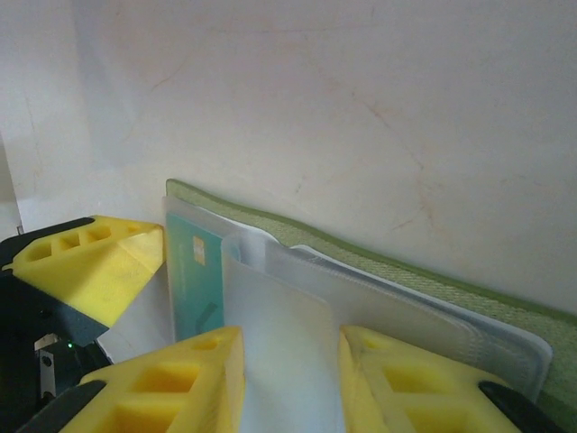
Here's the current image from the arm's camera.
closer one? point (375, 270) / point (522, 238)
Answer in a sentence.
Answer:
Point (522, 238) is in front.
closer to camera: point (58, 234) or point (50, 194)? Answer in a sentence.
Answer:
Point (58, 234) is in front.
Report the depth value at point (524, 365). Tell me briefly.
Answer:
7.2 centimetres.
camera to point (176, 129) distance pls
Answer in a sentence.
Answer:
I'd estimate 15.2 centimetres.
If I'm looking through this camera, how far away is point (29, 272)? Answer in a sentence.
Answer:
The camera is 14.4 centimetres from point (29, 272).
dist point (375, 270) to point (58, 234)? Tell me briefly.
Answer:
Somewhere around 14.3 centimetres.
